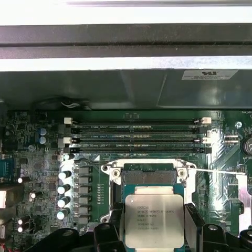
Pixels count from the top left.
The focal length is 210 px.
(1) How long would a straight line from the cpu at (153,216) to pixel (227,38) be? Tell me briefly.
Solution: Straight-line distance, the cpu at (153,216) to pixel (227,38): 4.7 inches.
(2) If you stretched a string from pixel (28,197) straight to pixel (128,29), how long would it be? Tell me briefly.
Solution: From pixel (28,197) to pixel (128,29) it is 8.6 inches.
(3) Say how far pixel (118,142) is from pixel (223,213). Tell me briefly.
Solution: The distance from pixel (118,142) to pixel (223,213) is 5.3 inches.
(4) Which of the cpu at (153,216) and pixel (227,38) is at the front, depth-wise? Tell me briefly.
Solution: Between the cpu at (153,216) and pixel (227,38), the one closer to the camera is pixel (227,38).
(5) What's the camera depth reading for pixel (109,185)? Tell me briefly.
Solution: The camera is separated from pixel (109,185) by 8.8 inches.
